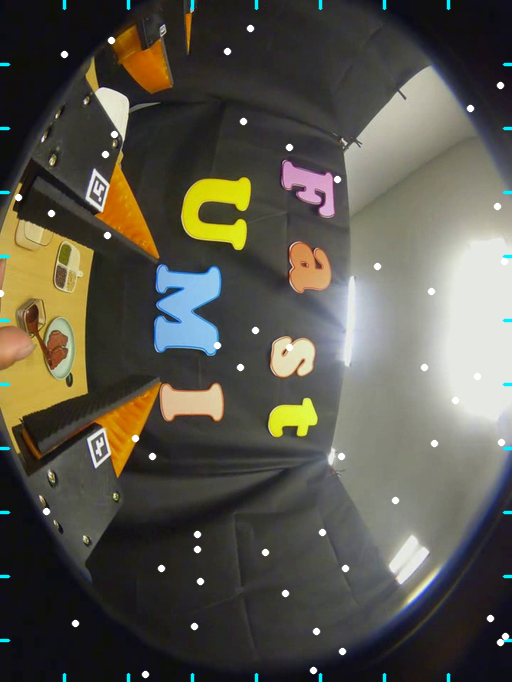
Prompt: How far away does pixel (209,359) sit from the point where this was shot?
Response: roughly 90.3 cm

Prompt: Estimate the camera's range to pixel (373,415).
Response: roughly 225.8 cm

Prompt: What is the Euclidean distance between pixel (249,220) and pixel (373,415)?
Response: roughly 255.1 cm

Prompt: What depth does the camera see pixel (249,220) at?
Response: roughly 85.5 cm

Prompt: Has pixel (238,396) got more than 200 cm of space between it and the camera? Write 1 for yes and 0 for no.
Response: 0

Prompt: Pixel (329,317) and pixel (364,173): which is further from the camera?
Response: pixel (364,173)

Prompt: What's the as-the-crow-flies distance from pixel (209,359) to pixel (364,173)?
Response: roughly 268.4 cm

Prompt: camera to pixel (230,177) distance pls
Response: roughly 77.2 cm

